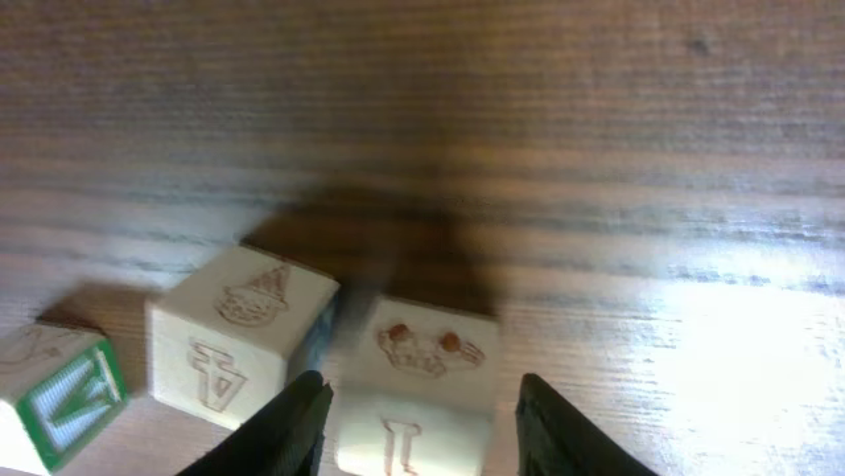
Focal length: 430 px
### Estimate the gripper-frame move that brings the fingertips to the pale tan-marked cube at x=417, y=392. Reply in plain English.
I can touch the pale tan-marked cube at x=417, y=392 with my fingertips by moving 0 mm to the right, 10 mm up and 10 mm back.

